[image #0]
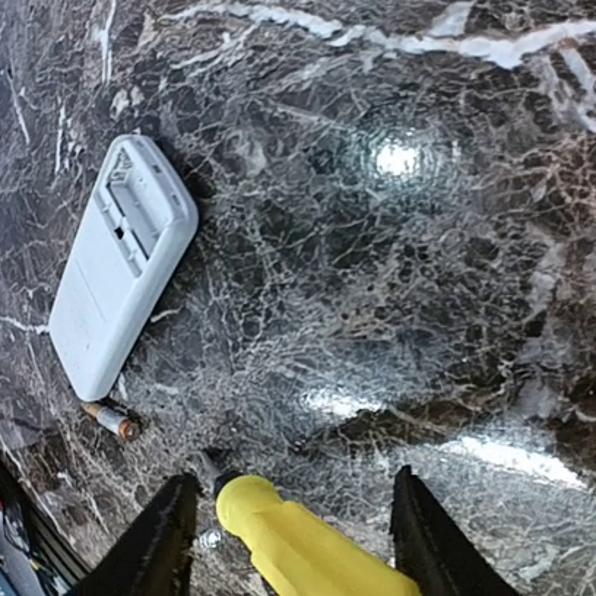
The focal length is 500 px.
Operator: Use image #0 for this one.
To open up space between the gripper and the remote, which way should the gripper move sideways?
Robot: right
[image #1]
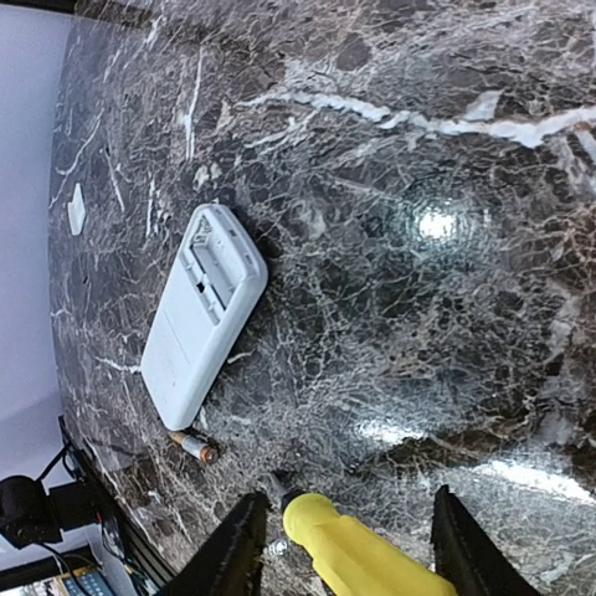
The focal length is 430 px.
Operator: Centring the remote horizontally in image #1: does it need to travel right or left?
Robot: right
